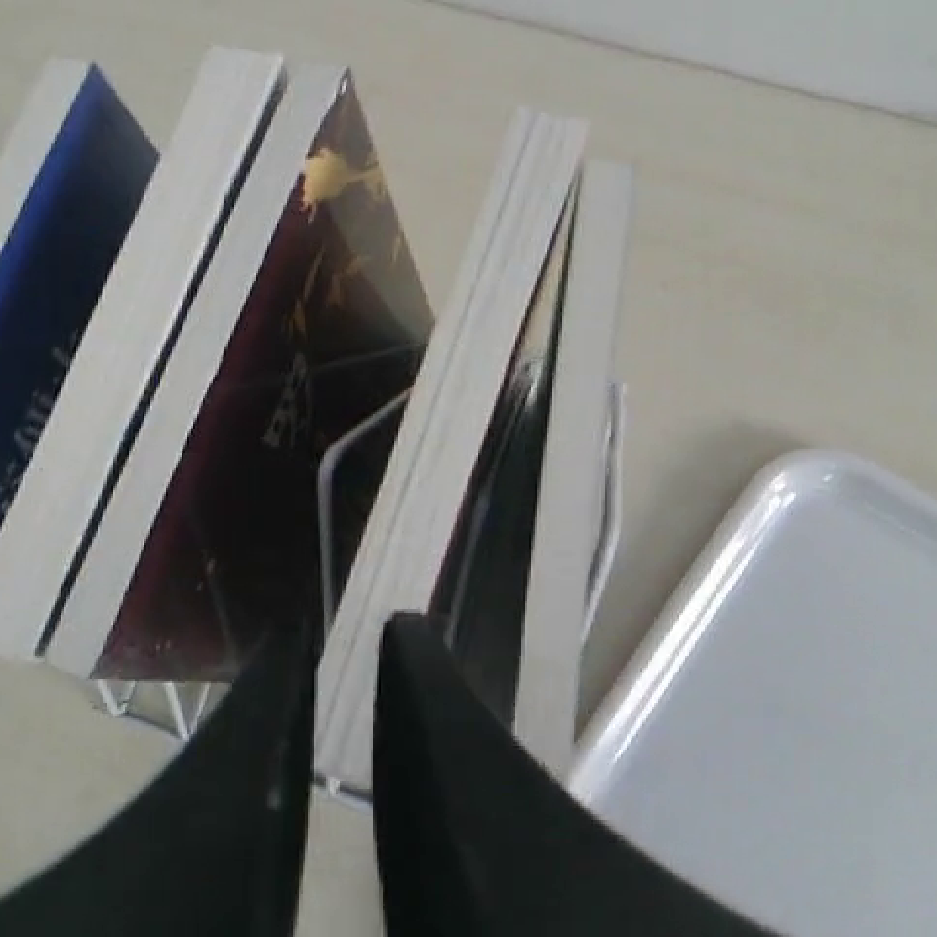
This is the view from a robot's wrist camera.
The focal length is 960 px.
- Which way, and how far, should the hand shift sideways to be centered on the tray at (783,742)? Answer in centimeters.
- 15.7 cm right or so.
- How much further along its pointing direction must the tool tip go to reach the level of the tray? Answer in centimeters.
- 18.5 cm more.
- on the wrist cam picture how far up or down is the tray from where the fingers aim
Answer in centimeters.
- Estimate: 15.7 cm down.
